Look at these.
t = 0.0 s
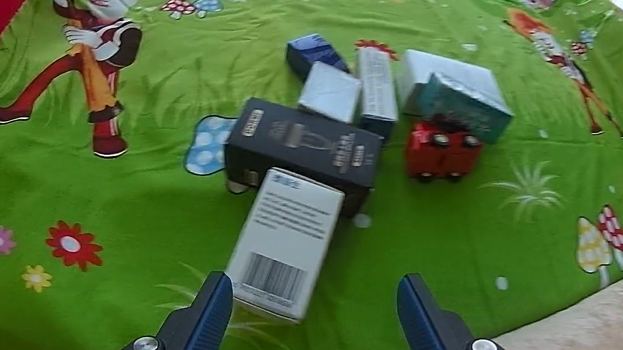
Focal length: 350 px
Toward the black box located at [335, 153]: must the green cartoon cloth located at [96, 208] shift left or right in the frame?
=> right
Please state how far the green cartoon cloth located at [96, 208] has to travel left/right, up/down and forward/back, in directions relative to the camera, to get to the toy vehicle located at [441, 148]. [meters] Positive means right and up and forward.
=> (0.220, 0.039, 0.030)
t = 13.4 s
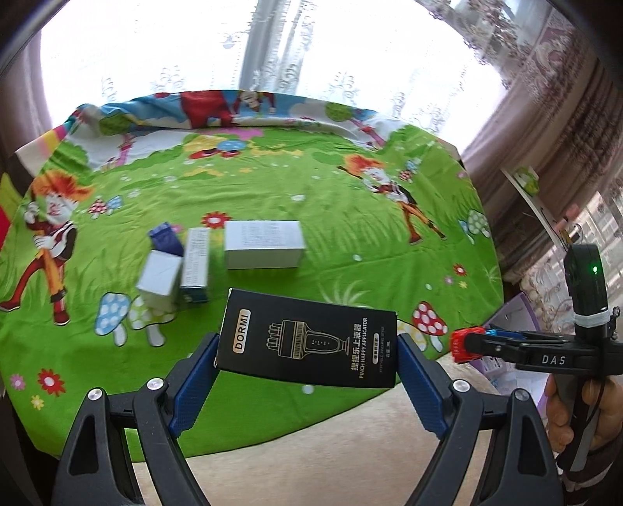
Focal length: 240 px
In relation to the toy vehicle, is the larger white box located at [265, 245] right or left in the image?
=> left
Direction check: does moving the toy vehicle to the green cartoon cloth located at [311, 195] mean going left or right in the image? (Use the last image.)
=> left
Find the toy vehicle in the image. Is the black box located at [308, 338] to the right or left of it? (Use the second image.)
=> left
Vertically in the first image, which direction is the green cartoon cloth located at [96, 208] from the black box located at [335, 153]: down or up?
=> down
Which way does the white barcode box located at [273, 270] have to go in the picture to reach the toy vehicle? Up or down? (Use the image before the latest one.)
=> up
